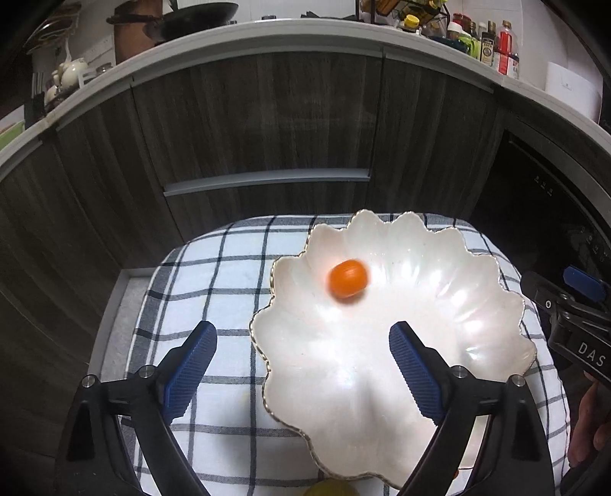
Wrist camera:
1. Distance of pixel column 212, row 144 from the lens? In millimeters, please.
495 mm
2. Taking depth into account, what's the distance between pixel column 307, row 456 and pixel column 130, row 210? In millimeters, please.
787 mm
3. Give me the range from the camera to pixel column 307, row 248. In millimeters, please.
237 mm
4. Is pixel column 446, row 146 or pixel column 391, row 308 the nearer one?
pixel column 391, row 308
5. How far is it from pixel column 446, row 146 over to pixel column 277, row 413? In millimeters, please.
709 mm
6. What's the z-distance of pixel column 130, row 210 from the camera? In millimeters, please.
595 mm
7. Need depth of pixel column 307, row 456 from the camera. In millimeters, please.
154 mm
